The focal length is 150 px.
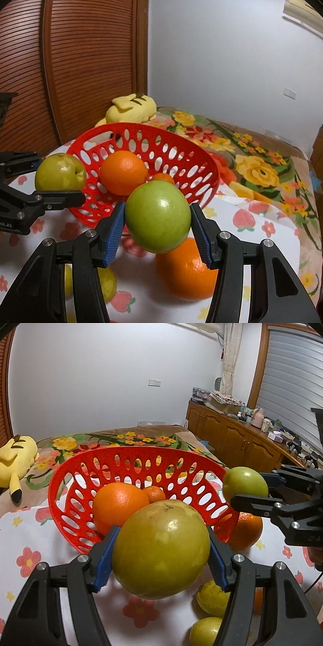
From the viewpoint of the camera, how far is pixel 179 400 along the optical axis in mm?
1997

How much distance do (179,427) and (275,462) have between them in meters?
0.991

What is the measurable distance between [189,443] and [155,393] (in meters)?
1.082

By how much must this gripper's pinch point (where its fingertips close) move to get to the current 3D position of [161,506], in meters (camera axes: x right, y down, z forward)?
(0.000, -0.025, -0.037)

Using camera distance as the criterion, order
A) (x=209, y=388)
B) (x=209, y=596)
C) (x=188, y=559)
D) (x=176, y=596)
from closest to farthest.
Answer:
(x=188, y=559)
(x=209, y=596)
(x=176, y=596)
(x=209, y=388)

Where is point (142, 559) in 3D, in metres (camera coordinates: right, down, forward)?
(-0.010, 0.038, 0.071)

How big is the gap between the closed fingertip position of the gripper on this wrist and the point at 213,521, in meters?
0.103

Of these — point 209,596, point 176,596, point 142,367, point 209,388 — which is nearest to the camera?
point 209,596

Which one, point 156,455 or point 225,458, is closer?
point 156,455

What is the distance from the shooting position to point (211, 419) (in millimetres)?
1727

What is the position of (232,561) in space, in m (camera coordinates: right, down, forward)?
(0.040, 0.043, 0.072)

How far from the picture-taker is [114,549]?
86mm

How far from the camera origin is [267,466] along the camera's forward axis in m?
1.165

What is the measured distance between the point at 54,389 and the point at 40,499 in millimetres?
1515

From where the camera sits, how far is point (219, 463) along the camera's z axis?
1.087 metres

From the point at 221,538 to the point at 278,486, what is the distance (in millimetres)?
98

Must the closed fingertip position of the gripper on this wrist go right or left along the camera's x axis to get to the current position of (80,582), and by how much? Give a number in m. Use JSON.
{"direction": "left", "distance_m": 0.040}

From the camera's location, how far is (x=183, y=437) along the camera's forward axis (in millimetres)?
1333

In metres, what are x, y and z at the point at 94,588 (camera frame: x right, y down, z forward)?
(-0.034, 0.052, 0.059)

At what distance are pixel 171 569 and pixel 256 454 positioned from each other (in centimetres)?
154.2

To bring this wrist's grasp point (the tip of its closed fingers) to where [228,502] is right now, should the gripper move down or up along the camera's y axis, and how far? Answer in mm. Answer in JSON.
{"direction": "up", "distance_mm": 20}

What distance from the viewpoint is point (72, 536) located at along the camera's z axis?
0.407 feet

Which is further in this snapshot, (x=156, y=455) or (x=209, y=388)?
(x=209, y=388)

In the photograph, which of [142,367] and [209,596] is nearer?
[209,596]

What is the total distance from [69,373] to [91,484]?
183.4 cm

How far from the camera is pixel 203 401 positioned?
5.992ft

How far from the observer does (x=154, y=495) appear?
261mm
